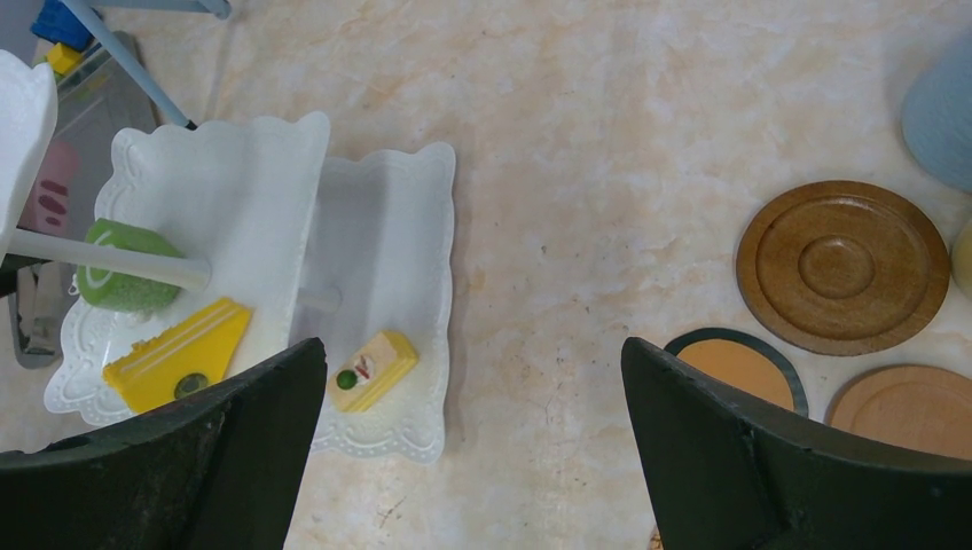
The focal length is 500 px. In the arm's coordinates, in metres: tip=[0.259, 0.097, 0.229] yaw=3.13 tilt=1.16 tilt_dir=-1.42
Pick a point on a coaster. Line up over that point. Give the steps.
Coaster: at (841, 258)
Going straight down, the gripper lands at: (583, 384)
Offset right in the picture ≈ 0.165 m
Offset up in the picture ≈ 0.073 m
Picture right, in the arm's axes = (cos(yaw), sin(yaw)) = (cos(3.13), sin(3.13)) = (-1.000, 0.012)
Picture up, in the arm's axes = (-sin(yaw), cos(yaw)) = (-0.012, -1.000)
Move = offset right * picture right + offset up * picture up = 0.165 * (-1.000, 0.012) + 0.073 * (-0.012, -1.000) = (-0.166, -0.071) m
Target = tip + move = (0.259, 0.097) + (-0.166, -0.071) = (0.093, 0.026) m
Length of the move = sqrt((-0.166)^2 + (-0.071)^2) = 0.181 m
Lined up already (within 0.02 m)? 0.181 >= 0.02, so no
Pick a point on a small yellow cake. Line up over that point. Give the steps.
Small yellow cake: at (383, 361)
Going straight down, the gripper lands at: (583, 384)
Offset right in the picture ≈ -0.137 m
Offset up in the picture ≈ 0.015 m
Picture right, in the arm's axes = (cos(yaw), sin(yaw)) = (cos(3.13), sin(3.13)) = (-1.000, 0.012)
Picture up, in the arm's axes = (-sin(yaw), cos(yaw)) = (-0.012, -1.000)
Move = offset right * picture right + offset up * picture up = -0.137 * (-1.000, 0.012) + 0.015 * (-0.012, -1.000) = (0.137, -0.017) m
Target = tip + move = (0.259, 0.097) + (0.137, -0.017) = (0.396, 0.080) m
Length of the move = sqrt(0.137^2 + (-0.017)^2) = 0.138 m
Lined up already (within 0.02 m)? 0.138 >= 0.02, so no
